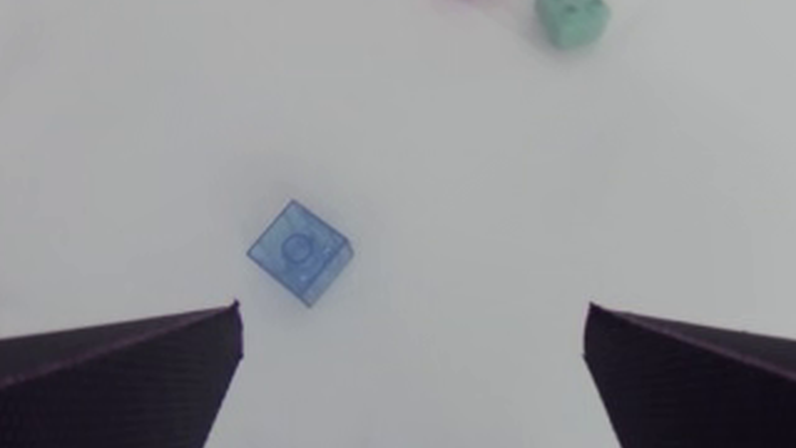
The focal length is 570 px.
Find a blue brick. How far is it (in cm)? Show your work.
Pixel: (299, 252)
Opposite edges: (270, 226), (333, 278)
Size in pixels = √((333 - 270)² + (278 - 226)²) = 82 px
Physical size ≈ 3.5 cm
Depth = focal length × physical size / size in pixels = 570 × 3.5 / 82 = 24.3 cm
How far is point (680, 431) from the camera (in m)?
0.070
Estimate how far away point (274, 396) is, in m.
0.220
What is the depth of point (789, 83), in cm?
28.4
